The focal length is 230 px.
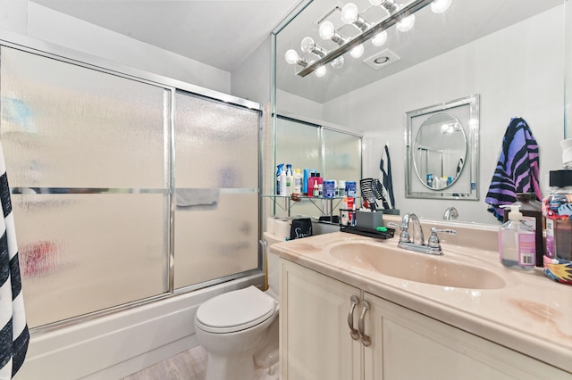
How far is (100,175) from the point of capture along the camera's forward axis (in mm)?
1395

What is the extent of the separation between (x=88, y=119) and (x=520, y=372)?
198 centimetres

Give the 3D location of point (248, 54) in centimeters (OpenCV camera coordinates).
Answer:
(-34, -123, 209)

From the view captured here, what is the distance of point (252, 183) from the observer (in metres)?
2.02

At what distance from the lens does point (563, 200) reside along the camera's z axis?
0.61m

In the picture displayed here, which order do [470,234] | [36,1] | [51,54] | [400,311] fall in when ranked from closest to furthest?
1. [400,311]
2. [470,234]
3. [51,54]
4. [36,1]

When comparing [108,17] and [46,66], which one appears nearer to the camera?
[46,66]

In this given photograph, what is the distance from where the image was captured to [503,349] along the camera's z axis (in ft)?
1.42

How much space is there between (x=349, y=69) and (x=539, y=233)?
3.84 ft

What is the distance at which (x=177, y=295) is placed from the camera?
5.37 feet

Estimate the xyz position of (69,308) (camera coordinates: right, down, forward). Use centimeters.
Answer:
(-122, 66, 129)

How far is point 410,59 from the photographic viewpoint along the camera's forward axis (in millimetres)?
1110

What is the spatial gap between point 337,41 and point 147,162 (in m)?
1.45

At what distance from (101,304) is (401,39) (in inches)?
87.9

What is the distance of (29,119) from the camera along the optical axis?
120cm

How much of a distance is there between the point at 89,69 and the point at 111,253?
1.11 metres

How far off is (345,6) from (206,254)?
187 centimetres

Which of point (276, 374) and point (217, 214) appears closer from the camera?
point (276, 374)

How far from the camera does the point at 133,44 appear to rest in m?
1.86

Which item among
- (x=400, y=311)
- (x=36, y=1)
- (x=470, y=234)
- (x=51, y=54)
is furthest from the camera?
(x=36, y=1)

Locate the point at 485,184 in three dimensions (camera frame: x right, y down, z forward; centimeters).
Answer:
(79, -2, 91)

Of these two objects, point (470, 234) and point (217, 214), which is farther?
point (217, 214)

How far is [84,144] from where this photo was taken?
4.41 ft
